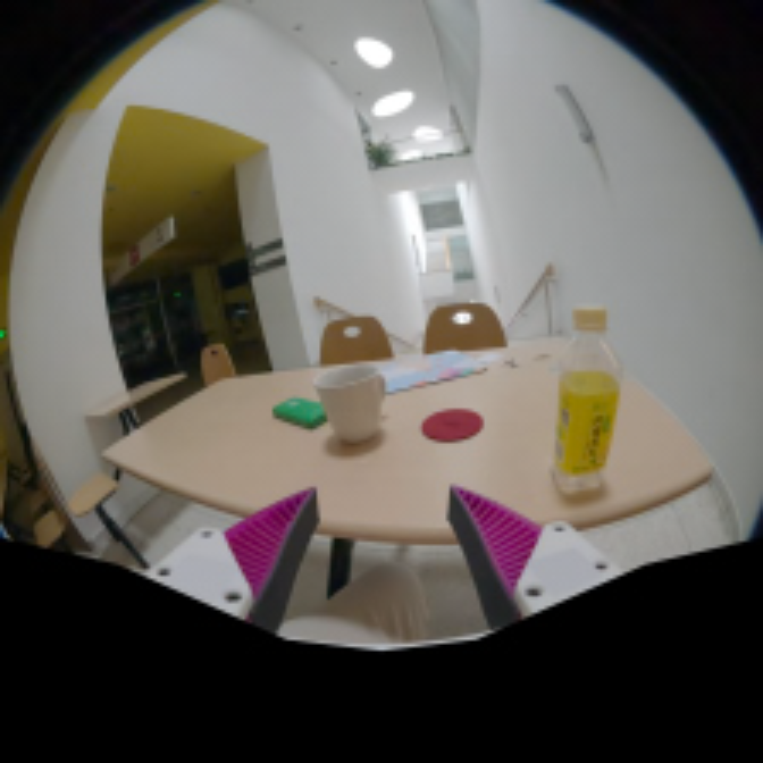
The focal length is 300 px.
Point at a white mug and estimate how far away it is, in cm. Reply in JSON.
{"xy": [352, 396], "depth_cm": 38.1}
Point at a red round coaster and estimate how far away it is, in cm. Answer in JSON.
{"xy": [451, 424], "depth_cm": 41.7}
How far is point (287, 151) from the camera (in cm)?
323.1
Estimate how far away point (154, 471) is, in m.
0.402
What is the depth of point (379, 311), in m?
6.076
